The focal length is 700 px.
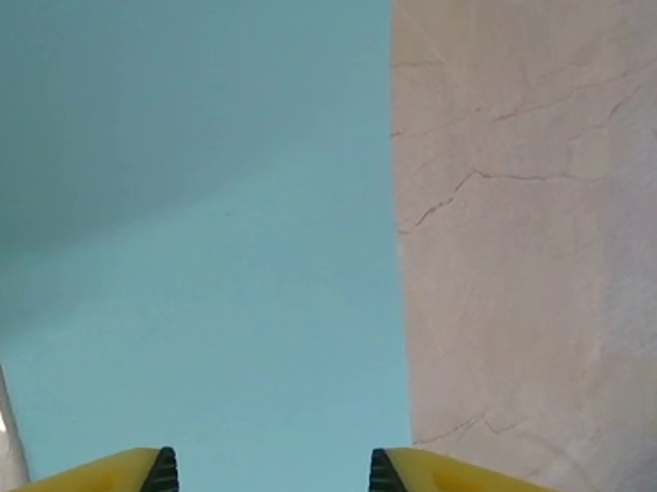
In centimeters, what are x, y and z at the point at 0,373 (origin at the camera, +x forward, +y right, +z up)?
(11.2, -5.5, -2.1)

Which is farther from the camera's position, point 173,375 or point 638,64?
point 638,64

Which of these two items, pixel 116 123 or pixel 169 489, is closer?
pixel 169 489

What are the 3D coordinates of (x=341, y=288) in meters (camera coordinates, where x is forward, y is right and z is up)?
(0.173, 0.003, -0.010)

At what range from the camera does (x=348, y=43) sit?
157mm

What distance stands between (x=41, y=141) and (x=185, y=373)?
57 mm

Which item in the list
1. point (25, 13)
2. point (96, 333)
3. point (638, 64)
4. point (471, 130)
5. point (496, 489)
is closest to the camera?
point (496, 489)

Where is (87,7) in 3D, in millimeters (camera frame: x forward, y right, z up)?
(110, -39, 39)

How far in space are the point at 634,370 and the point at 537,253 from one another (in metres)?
0.14

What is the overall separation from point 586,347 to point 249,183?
0.667 feet

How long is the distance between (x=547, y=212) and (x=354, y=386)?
0.341 ft

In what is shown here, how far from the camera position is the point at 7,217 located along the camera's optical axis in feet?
0.35

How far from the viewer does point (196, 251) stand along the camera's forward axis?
13.7 cm

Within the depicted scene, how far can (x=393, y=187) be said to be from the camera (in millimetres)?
180

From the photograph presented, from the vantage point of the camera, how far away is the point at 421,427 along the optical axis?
0.21 meters

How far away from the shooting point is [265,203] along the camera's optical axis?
5.84 inches

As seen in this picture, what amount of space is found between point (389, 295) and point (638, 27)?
0.530ft

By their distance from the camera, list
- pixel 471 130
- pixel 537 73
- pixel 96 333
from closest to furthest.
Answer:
pixel 96 333 → pixel 471 130 → pixel 537 73

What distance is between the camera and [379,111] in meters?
0.17

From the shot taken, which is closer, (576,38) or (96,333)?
(96,333)

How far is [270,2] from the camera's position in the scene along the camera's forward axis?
13.8cm

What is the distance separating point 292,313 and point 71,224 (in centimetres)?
6.1

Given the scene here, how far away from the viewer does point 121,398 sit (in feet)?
0.43
